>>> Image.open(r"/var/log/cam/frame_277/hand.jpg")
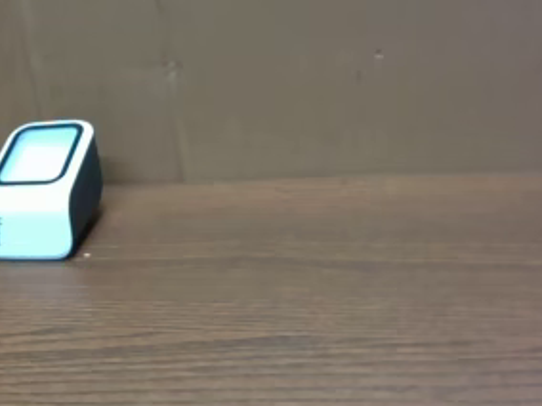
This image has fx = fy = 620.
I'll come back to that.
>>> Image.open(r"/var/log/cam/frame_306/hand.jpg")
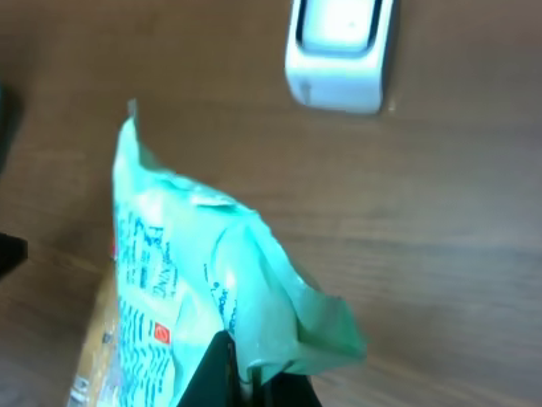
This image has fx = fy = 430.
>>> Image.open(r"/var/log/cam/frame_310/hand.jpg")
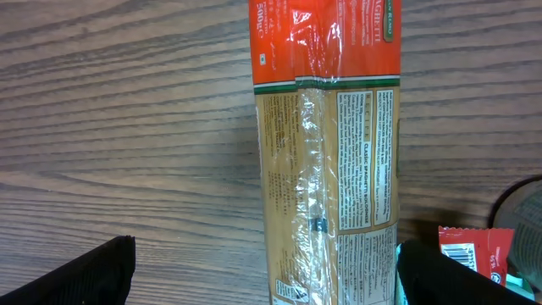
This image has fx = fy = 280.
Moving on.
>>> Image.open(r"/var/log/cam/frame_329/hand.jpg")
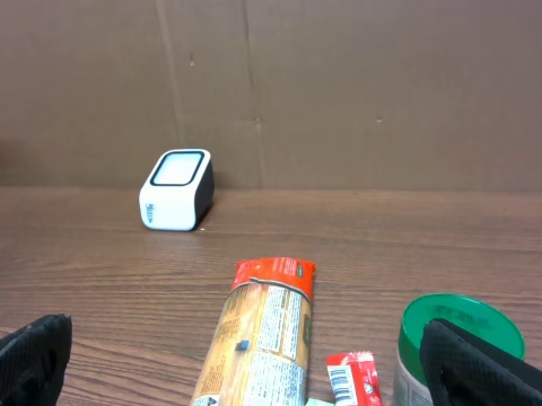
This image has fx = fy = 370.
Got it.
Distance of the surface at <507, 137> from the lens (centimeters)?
53.6
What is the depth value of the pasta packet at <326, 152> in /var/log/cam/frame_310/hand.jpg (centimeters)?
14.3
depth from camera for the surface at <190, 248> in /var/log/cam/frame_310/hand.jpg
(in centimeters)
20.7
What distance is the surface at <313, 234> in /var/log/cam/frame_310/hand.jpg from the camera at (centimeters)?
15.7
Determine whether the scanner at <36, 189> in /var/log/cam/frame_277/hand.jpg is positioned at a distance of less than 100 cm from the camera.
Yes
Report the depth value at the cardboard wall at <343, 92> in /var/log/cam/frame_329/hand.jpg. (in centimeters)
55.7
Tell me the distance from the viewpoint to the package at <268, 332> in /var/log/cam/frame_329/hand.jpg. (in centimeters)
29.7
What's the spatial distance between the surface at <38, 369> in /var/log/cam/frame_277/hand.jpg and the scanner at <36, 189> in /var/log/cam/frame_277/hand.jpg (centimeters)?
17.3
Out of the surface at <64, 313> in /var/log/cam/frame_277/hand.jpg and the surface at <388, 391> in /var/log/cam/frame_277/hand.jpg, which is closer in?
surface at <388, 391> in /var/log/cam/frame_277/hand.jpg
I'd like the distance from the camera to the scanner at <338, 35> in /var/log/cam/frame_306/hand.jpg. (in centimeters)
37.1
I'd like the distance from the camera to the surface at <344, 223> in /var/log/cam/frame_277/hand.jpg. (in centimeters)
54.6
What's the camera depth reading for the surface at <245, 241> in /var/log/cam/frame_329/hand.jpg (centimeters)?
49.7
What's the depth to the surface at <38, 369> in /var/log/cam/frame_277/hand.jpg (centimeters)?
38.5
